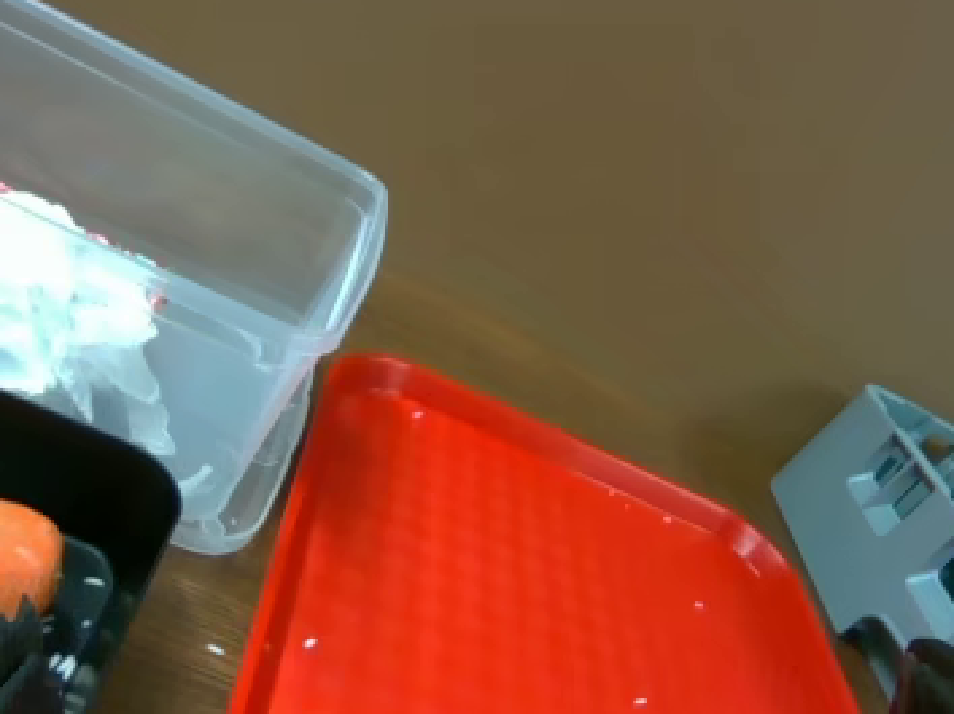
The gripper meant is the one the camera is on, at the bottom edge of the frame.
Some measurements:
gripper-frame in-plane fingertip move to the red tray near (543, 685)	2.8 cm right / 19.8 cm down
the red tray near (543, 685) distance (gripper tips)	28.0 cm
